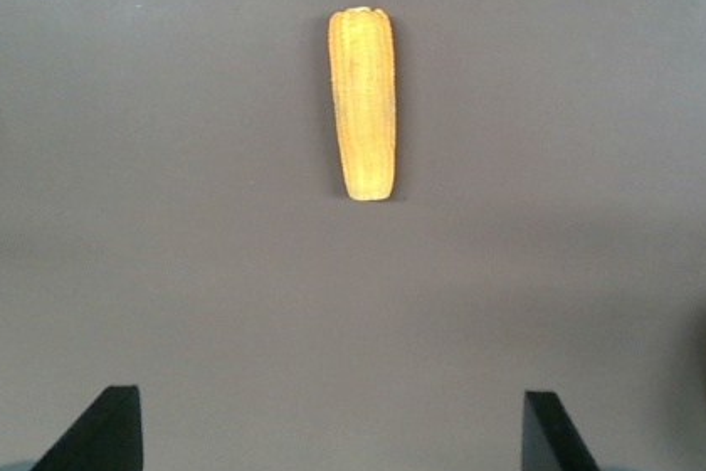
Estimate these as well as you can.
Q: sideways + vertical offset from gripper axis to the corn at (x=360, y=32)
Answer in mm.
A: left by 1 mm; up by 124 mm
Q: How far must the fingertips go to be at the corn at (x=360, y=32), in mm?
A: approx. 371 mm
